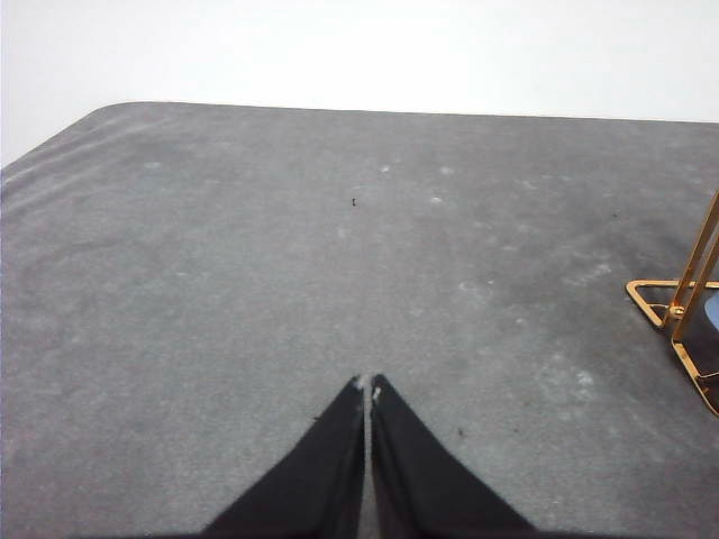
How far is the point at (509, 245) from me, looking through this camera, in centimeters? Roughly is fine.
42 centimeters
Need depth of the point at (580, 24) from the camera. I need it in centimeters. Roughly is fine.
65 centimeters
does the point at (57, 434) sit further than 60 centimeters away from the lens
No
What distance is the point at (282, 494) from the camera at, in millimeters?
75 millimeters
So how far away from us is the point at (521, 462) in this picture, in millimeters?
247 millimeters
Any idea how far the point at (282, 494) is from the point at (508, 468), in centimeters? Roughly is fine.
20 centimeters
